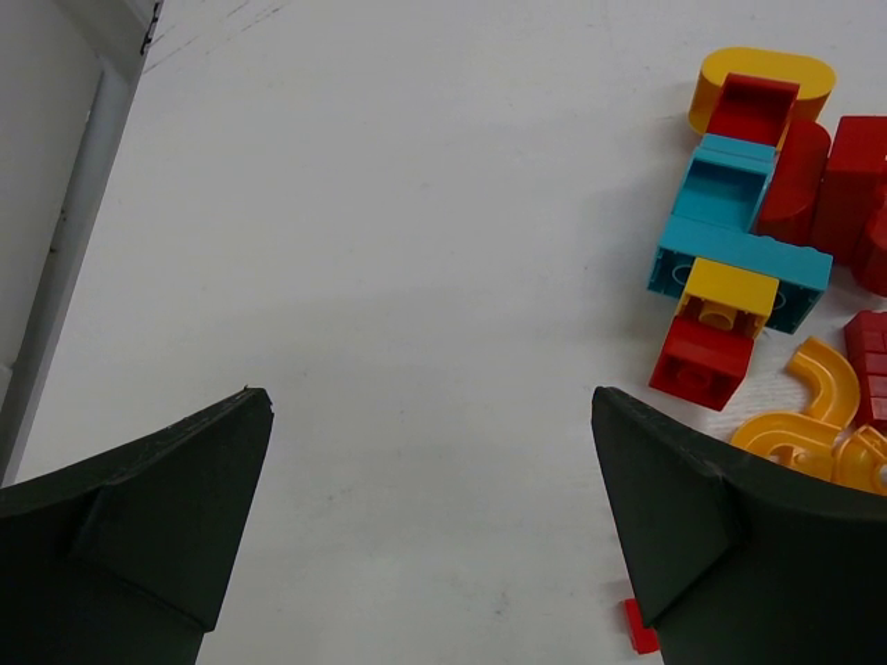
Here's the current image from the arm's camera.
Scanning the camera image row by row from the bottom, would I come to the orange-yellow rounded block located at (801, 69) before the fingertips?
no
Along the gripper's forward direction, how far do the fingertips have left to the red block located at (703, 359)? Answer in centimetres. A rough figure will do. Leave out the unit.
4
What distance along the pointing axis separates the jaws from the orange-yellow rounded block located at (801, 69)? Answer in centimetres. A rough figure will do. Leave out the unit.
19
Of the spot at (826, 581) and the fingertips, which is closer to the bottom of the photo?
the spot at (826, 581)
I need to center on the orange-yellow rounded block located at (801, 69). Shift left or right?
right
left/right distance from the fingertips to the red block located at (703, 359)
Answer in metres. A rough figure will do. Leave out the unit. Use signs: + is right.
0.11
